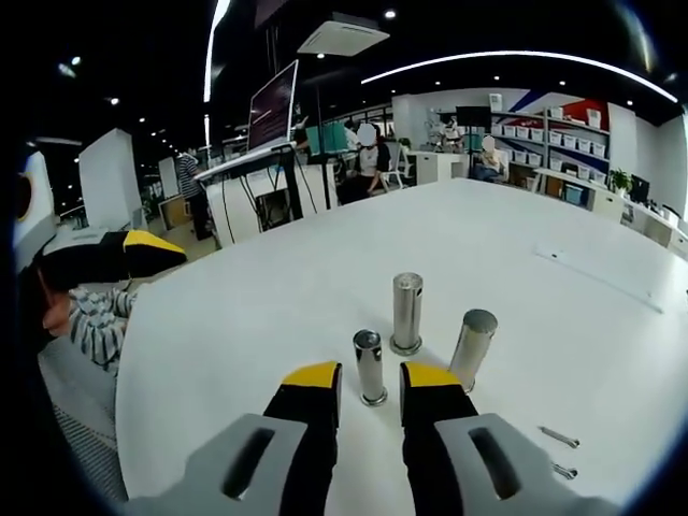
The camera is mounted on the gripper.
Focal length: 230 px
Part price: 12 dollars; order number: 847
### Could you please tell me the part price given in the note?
The part price is 12 dollars.

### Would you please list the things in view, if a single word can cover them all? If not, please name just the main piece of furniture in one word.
Table

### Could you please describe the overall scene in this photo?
A gripper with yellow-tipped fingers reaches over a white table where metal cylinders stand upright and some small metal pieces lie to the right. Behind the table is an office-like room with people, desks, a large screen and shelves of containers. The ceiling is dark with bright strip lights.

### Compute the depth of the short metal pin seen at (368, 367) in camera coordinates. (in m)
Maybe 0.11 metres.

### Please tell me the depth of the spot at pixel (184, 238) as seen from the camera. (in m)
I'd say 3.11 metres.

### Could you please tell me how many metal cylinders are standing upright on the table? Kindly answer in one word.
Three

